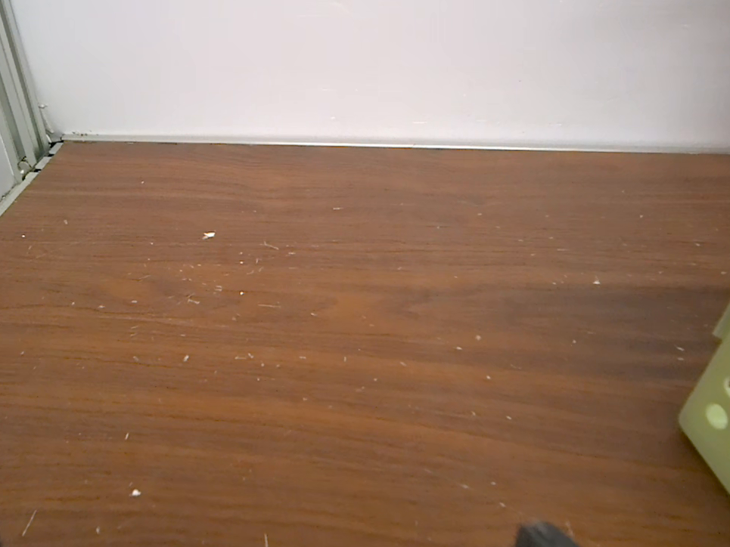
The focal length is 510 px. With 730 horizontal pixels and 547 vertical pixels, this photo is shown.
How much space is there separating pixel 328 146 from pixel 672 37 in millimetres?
280

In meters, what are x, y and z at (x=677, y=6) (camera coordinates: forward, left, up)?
(0.440, -0.232, 0.194)

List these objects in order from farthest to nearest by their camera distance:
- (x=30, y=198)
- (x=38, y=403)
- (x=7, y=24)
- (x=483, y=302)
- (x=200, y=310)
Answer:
1. (x=7, y=24)
2. (x=30, y=198)
3. (x=483, y=302)
4. (x=200, y=310)
5. (x=38, y=403)

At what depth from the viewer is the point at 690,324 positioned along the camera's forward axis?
324 millimetres

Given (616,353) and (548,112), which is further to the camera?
(548,112)

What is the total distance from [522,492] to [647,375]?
0.335ft

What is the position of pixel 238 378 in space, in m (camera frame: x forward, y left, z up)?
(0.254, 0.066, -0.050)

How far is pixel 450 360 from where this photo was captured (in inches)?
11.09

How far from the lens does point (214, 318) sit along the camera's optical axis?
0.284 m

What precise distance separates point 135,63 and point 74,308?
24.5 centimetres

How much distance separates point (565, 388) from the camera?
277 mm

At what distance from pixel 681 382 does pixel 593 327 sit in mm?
43

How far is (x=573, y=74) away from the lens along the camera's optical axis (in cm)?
46.5

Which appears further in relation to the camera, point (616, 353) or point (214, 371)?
point (616, 353)

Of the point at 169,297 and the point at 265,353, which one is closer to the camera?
the point at 265,353

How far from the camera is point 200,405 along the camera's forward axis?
239 millimetres

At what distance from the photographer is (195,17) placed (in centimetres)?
40.3

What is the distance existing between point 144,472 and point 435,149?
1.166 ft

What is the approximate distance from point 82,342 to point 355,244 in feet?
0.595

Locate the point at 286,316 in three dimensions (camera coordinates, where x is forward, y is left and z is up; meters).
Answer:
(0.292, 0.047, -0.023)

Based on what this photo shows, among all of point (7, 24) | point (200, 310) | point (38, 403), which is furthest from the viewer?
point (7, 24)

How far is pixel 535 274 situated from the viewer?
34.5 cm

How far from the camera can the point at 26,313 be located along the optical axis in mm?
270
